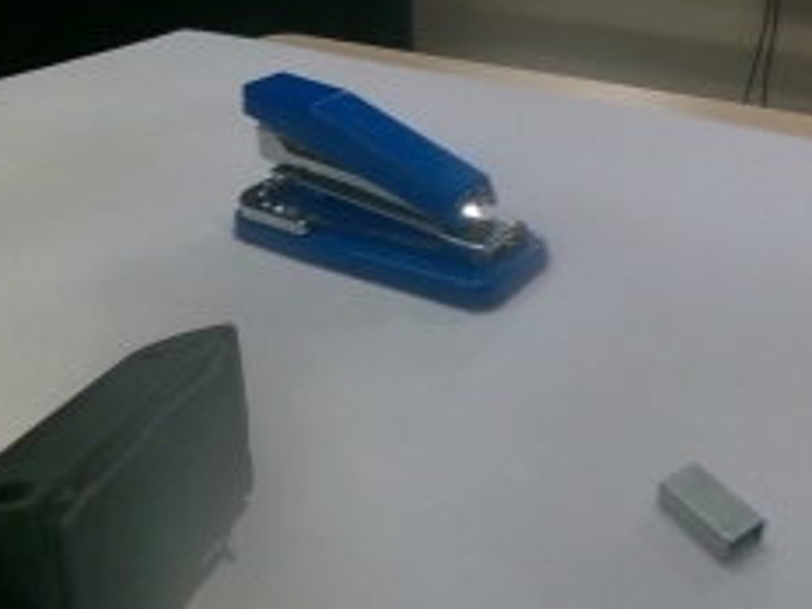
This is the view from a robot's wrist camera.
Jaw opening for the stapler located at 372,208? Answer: 0.058 m
